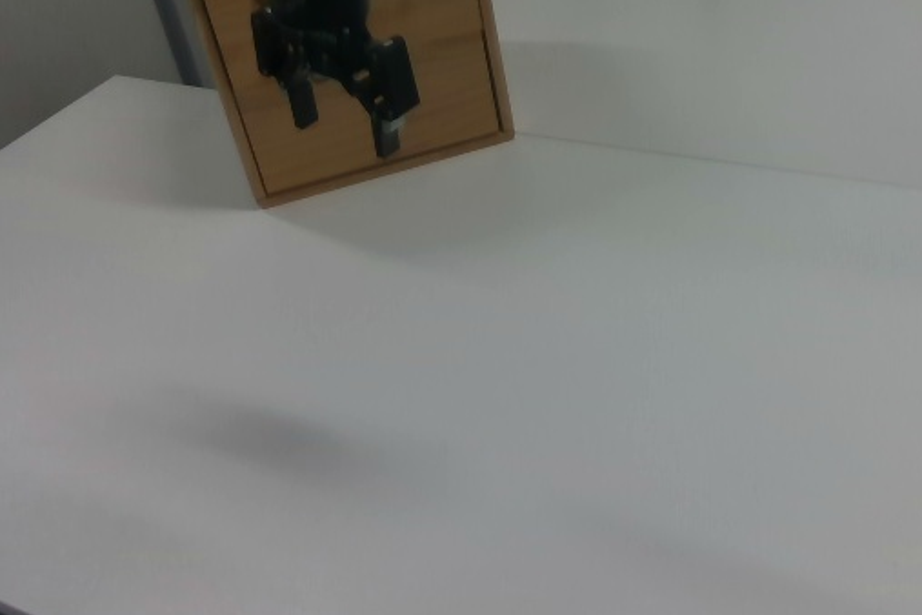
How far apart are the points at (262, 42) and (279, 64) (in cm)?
2.7
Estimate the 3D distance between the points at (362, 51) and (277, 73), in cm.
11.3
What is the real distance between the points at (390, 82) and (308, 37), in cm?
8.2
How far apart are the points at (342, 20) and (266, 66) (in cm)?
12.0
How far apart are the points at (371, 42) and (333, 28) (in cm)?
3.1
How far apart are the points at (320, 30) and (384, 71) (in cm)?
5.5
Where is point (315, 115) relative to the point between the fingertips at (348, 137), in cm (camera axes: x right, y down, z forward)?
-3.2, -2.0, 2.3
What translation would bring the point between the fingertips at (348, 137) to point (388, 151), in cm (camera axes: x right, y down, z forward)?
3.8, 1.3, -3.4
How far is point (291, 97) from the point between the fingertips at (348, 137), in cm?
5.6
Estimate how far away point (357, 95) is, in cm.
85.0
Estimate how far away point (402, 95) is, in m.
0.856
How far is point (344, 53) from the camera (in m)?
0.840
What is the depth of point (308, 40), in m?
0.857
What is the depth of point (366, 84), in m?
0.852
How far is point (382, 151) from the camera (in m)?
0.878
